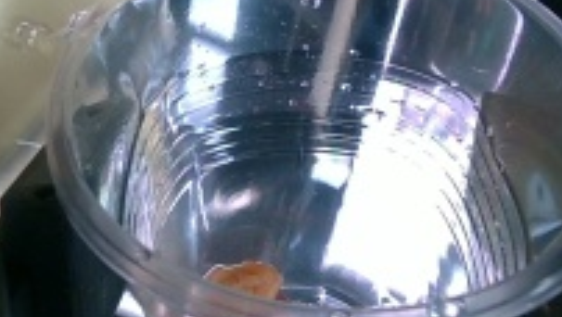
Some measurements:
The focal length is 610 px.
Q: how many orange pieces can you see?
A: Just one.
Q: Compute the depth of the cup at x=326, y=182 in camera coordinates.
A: 5.7 inches
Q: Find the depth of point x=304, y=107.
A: 5.3 inches
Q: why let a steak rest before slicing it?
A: Resting helps the meat hold on to more of its juices when you cut it.
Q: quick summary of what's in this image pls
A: A close-up looking into a clear, ridged, shiny container with bright reflections on its walls and a small orange item near the bottom of the frame.
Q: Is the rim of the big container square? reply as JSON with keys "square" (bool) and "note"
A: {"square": false, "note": "The rim is round, not square."}
